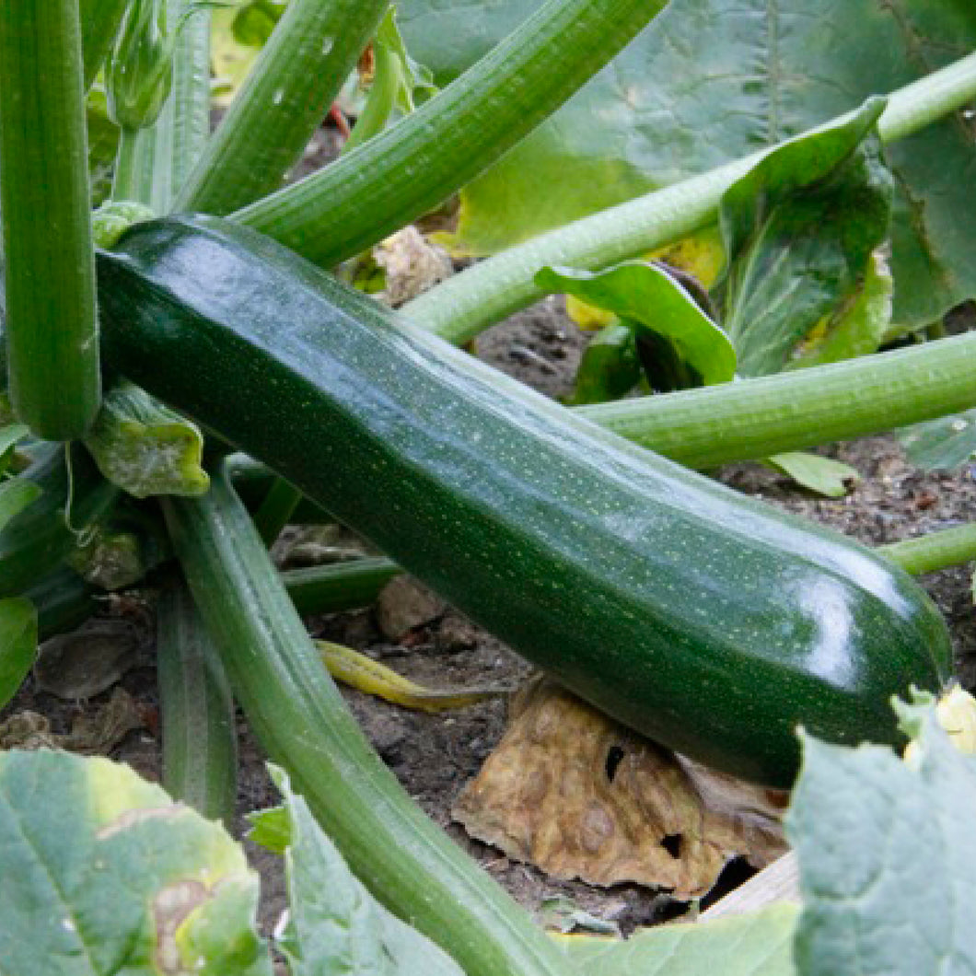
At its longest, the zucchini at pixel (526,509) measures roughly 26 cm.
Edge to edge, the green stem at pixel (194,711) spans 2 cm.
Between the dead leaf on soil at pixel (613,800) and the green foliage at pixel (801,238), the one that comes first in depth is the dead leaf on soil.
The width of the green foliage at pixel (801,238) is 6 cm.
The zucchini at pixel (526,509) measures 6 cm across.
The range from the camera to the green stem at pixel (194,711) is 75 cm.
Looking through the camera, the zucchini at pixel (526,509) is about 71 cm away.
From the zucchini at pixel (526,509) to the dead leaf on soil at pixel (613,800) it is 10 cm.
